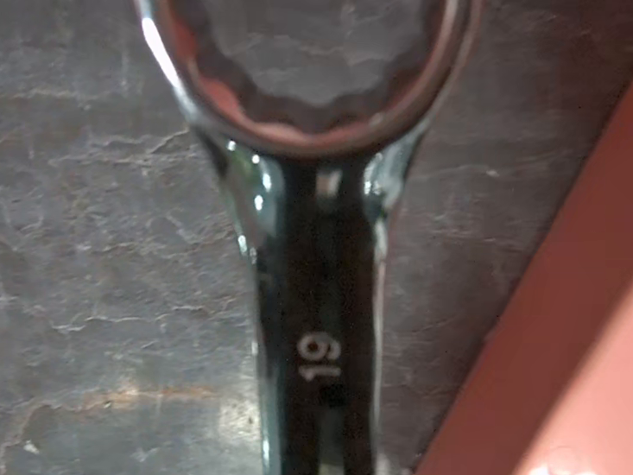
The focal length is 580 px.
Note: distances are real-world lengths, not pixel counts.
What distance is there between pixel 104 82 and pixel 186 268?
0.067 metres

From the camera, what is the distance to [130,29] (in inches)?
8.05

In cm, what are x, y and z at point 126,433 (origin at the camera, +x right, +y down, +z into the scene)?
(-7.7, 7.5, 23.2)

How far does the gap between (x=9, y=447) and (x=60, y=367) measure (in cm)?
4.3

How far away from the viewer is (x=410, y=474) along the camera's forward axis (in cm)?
22.3

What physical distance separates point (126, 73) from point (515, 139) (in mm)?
135

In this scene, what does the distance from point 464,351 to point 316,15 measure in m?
0.122

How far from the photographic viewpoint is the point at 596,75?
0.627ft

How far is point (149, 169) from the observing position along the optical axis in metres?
0.212

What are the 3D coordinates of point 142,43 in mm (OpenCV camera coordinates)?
(-59, -61, 204)

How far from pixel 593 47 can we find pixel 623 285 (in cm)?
9.7

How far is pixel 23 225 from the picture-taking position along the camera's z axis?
220 millimetres

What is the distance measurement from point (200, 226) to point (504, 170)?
4.28 inches

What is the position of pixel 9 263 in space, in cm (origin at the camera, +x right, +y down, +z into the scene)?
(-11.7, 1.0, 22.3)

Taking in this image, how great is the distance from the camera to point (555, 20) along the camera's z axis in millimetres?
189

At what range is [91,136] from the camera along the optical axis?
0.212 m

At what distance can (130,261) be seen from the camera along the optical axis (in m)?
0.219

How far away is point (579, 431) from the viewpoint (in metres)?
0.209
